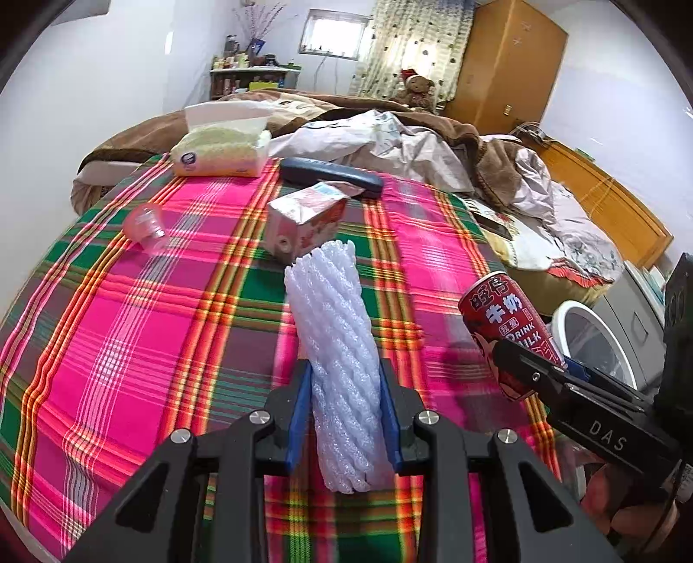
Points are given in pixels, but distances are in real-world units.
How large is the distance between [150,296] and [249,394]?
0.389 ft

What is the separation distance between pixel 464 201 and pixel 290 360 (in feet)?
2.654

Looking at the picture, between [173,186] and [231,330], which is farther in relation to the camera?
[173,186]

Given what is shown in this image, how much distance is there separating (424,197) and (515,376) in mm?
338

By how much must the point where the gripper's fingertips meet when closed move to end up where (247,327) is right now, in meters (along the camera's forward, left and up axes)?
(0.050, 0.067, 0.015)

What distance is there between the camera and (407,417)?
0.079 meters

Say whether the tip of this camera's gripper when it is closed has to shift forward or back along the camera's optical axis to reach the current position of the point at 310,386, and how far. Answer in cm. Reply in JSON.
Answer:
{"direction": "back", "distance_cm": 2.3}

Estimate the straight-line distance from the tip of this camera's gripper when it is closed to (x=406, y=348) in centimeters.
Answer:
8.1

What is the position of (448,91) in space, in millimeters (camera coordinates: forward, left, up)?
(1753, -974, 1910)

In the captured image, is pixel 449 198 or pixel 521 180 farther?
pixel 521 180

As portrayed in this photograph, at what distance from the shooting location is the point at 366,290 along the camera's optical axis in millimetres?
228

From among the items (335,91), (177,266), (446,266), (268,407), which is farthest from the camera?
(335,91)

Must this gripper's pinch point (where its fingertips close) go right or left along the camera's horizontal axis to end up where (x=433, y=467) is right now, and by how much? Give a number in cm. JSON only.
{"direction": "right", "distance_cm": 2.4}

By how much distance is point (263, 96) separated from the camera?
1082 mm

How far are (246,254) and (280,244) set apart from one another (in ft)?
0.131

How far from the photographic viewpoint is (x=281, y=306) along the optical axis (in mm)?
199

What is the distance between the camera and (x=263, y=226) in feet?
0.854

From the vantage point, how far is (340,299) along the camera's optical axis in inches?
4.63

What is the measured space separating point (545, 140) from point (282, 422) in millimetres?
2109

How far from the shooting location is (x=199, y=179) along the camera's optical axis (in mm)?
310

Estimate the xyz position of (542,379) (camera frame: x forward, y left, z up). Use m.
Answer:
(0.105, -0.103, -0.041)

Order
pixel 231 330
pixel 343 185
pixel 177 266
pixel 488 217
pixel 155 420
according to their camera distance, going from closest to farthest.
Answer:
pixel 155 420
pixel 231 330
pixel 177 266
pixel 343 185
pixel 488 217

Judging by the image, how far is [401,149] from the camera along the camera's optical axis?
2.110ft

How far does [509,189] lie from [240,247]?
0.967 m

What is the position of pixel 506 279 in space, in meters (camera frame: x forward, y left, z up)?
(0.157, -0.111, 0.014)

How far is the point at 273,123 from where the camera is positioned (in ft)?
1.619
